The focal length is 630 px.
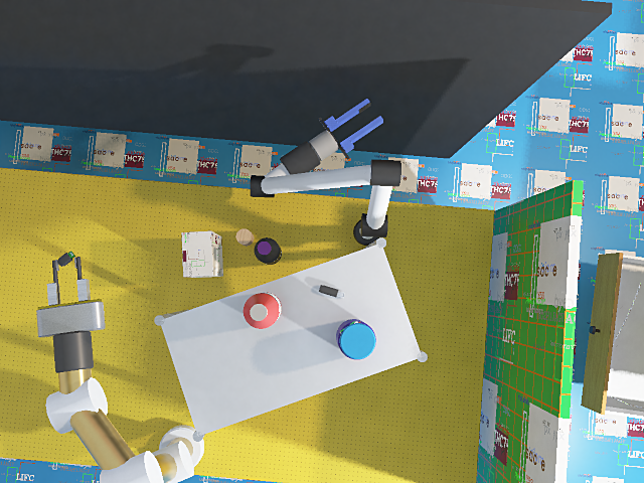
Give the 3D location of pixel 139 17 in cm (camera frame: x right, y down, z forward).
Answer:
(-36.6, -44.9, 126.1)

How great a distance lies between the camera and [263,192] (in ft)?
4.942

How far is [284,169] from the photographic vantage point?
1.508 m

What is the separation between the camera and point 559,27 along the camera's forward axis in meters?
1.160

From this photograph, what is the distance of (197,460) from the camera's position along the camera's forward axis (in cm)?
155.9

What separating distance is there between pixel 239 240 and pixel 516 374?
72.4 centimetres

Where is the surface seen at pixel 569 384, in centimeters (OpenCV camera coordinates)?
(46.4, 27.0, 120.5)

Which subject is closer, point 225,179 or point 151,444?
point 151,444

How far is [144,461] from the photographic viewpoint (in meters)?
1.162

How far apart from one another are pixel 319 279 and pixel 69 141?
4.650ft

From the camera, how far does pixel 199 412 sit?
1299 millimetres

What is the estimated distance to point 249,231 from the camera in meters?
1.573

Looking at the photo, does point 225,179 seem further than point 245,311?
Yes

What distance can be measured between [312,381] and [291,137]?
1.104m

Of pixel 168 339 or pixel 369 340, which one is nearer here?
pixel 369 340

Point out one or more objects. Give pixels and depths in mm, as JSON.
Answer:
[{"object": "box", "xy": [202, 255], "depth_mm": 1453}, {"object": "bottle", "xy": [268, 251], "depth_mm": 1402}, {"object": "jar", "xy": [355, 339], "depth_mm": 1204}]

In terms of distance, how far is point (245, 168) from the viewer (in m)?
2.312

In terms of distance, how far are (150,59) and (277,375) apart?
31.74 inches
